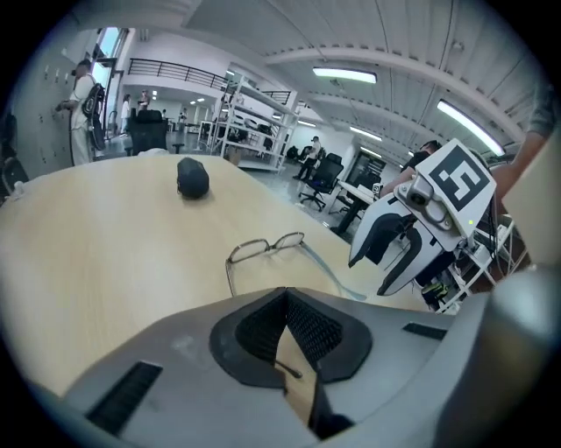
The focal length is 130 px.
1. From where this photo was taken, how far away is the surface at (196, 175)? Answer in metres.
I'd estimate 0.223 metres.
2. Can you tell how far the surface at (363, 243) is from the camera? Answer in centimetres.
Looks like 15.8 centimetres.
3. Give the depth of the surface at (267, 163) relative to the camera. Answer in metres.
Its depth is about 4.107 metres.
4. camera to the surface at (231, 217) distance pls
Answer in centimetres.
It's 24.5 centimetres away.
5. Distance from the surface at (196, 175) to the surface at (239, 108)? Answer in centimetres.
The distance is about 300.2 centimetres.
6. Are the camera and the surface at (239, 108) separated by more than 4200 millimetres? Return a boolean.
False
